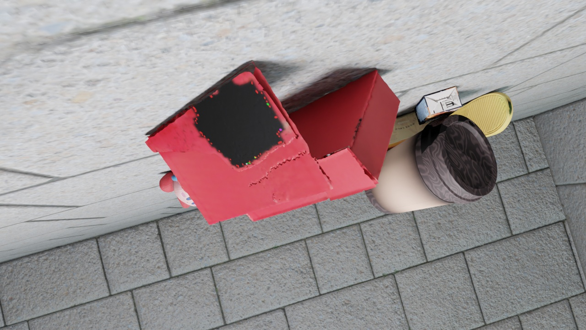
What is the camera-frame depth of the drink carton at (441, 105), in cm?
81.7
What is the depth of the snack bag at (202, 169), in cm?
66.1
